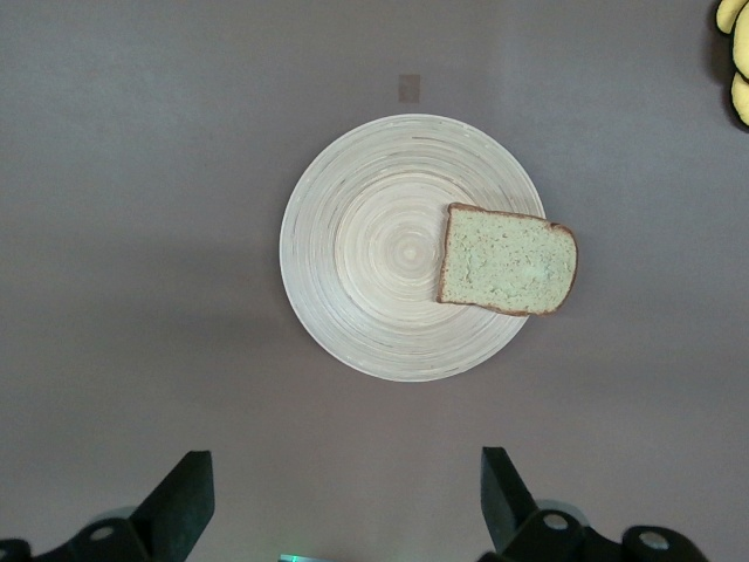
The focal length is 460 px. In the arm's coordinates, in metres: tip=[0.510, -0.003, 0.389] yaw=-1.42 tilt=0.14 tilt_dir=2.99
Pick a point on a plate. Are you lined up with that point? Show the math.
Plate: pixel (375, 246)
Spot straight below the gripper: (383, 265)
Offset right in the image ≈ -0.009 m
Offset up in the image ≈ 0.023 m
Image right, in the arm's axes = (cos(yaw), sin(yaw)) = (cos(-1.42), sin(-1.42)) = (0.150, -0.989)
Image up, in the arm's axes = (-sin(yaw), cos(yaw)) = (0.989, 0.150)
Move = offset right × image right + offset up × image up = -0.009 × (0.150, -0.989) + 0.023 × (0.989, 0.150) = (0.021, 0.012) m
New position = tip + move = (0.510, -0.003) + (0.021, 0.012) = (0.531, 0.009) m
Distance to move = √(0.021² + 0.012²) = 0.024 m
Lined up (within 0.02 m)? 0.024 ≥ 0.02, so no
